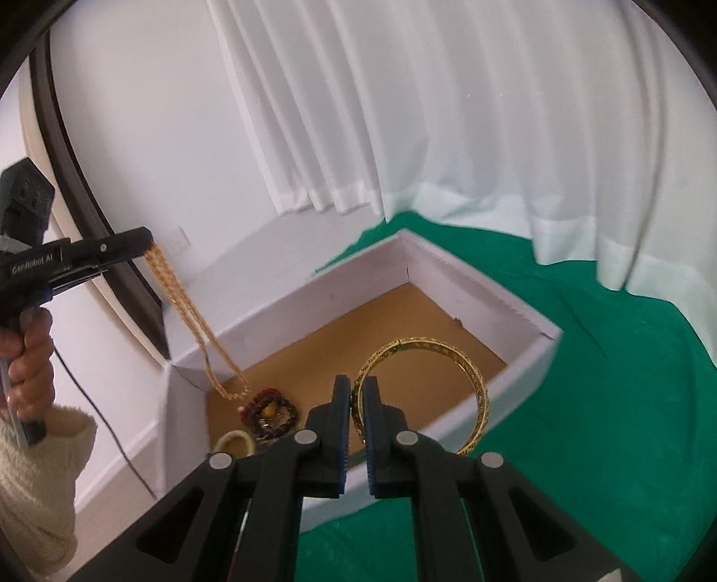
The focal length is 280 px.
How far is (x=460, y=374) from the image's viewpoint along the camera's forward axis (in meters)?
0.292

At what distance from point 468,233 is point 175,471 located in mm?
606

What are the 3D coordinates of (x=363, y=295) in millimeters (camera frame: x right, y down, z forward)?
(9, -21, 425)

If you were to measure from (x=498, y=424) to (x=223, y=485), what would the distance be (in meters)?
0.264

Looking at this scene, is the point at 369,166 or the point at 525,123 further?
the point at 369,166

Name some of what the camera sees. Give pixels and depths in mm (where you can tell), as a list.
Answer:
- plain white wall (147, 134)
- white curtain (470, 134): 375 mm
- bead bracelet (269, 409)
- green cloth (605, 425)
- thin black cable (111, 430)

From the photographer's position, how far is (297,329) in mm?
413

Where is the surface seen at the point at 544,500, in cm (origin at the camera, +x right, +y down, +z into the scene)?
(4.9, 5.0, 4.7)

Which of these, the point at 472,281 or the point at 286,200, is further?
the point at 286,200

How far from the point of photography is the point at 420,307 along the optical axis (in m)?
0.379

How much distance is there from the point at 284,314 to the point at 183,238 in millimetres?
710

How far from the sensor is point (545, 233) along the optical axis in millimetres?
377

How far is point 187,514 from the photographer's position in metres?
0.047

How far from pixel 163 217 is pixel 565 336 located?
1.094 m

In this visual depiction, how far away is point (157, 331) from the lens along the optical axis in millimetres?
728

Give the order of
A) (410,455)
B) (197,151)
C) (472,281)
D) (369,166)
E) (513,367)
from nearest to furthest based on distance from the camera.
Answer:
1. (410,455)
2. (513,367)
3. (472,281)
4. (369,166)
5. (197,151)

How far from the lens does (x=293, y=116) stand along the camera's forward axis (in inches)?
24.67

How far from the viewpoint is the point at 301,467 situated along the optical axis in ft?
0.229
